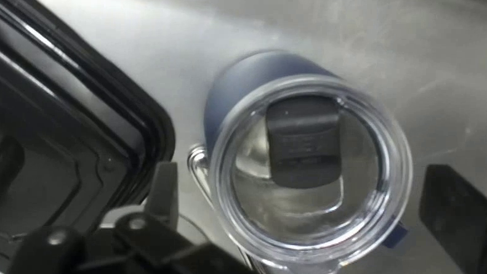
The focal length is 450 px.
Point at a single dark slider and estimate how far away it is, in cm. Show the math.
Pixel: (305, 140)
Edge pixels: (301, 95), (309, 189)
Size in the image = sqrt((309 - 301)**2 + (189 - 95)**2) = 94 px
Physical size ~ 4.3 cm
Depth = focal length * physical size / size in the image = 450 * 4.3 / 94 = 20.6 cm
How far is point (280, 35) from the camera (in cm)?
28.4
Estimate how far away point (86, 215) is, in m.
0.258
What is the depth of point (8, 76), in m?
0.230
